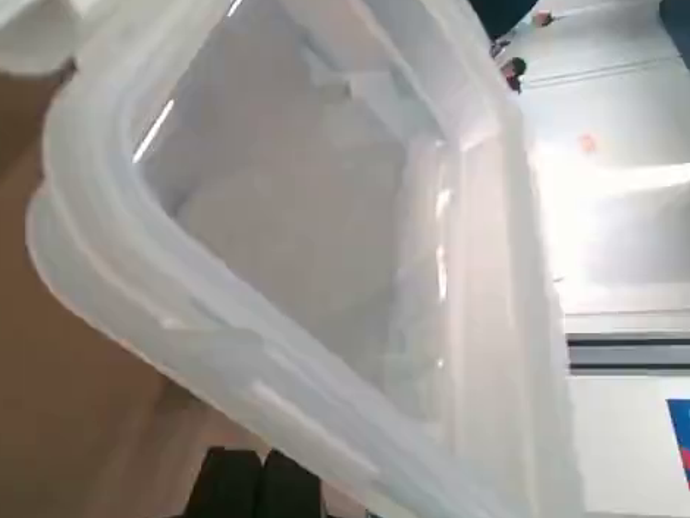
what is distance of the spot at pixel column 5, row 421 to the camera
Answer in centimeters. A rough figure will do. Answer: The spot at pixel column 5, row 421 sits about 18 cm away.
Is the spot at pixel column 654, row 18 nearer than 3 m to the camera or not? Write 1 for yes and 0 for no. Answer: 0
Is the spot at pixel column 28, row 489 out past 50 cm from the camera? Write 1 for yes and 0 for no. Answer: 0
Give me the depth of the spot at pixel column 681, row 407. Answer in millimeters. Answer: About 3254 mm.
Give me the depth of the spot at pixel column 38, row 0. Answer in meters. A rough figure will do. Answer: Roughly 0.08 m.
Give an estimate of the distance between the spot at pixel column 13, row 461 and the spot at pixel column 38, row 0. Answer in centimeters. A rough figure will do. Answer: Somewhere around 16 cm.
